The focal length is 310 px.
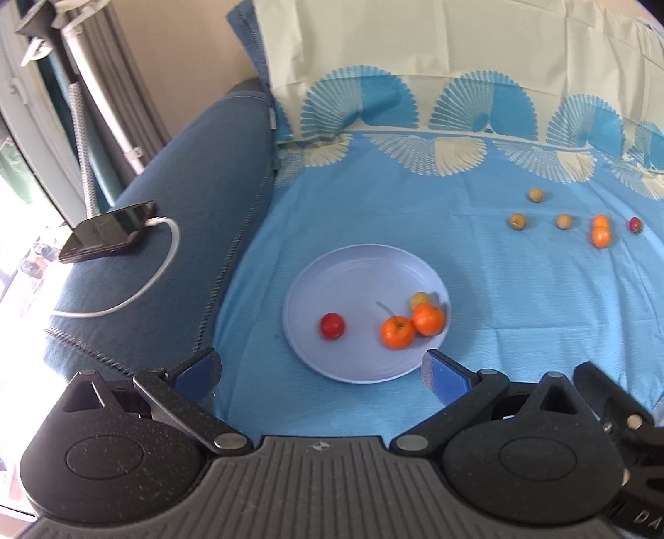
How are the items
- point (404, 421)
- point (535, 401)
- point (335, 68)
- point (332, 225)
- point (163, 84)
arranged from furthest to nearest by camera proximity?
point (163, 84) → point (335, 68) → point (332, 225) → point (404, 421) → point (535, 401)

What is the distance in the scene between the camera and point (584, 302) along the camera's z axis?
1.034 ft

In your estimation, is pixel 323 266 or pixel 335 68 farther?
pixel 335 68

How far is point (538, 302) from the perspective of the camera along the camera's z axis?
1.103ft

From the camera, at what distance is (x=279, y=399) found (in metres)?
0.326

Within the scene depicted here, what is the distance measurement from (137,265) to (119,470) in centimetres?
29.9

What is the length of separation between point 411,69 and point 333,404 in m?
0.629

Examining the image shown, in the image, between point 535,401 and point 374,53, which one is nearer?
point 535,401

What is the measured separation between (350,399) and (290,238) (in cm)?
27.3

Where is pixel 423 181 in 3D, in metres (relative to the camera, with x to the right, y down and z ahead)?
(0.181, -0.173, 0.520)

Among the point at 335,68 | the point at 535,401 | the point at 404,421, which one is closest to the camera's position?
the point at 535,401

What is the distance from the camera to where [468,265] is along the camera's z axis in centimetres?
39.8

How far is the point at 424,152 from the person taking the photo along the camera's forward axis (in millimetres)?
560

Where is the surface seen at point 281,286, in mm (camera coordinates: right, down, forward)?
(-58, 13, 430)

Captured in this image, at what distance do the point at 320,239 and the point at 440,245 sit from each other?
0.182 metres

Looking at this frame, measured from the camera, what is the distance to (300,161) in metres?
0.617

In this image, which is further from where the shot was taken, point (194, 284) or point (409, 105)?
point (409, 105)

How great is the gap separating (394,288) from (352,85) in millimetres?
450

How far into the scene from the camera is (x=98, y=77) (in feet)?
1.611

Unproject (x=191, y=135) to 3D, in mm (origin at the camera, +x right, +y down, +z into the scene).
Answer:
(-240, -256, 481)

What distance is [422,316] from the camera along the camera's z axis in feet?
1.057

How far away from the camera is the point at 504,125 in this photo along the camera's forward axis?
21.73 inches

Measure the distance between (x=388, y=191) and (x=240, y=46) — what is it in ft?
2.039
